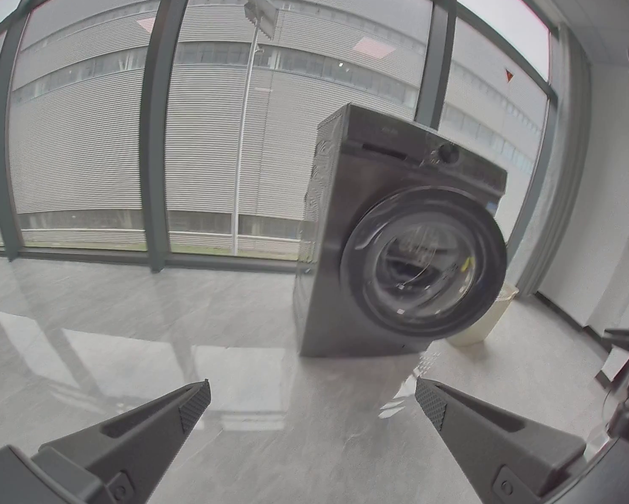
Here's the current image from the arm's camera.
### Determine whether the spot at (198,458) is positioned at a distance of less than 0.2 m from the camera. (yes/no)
no

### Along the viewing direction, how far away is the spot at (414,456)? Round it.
0.47 m

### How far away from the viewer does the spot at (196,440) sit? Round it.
0.43 m

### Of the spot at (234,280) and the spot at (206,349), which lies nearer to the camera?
the spot at (206,349)

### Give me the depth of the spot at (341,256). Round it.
0.61 m

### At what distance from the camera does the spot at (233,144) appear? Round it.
1.09 m

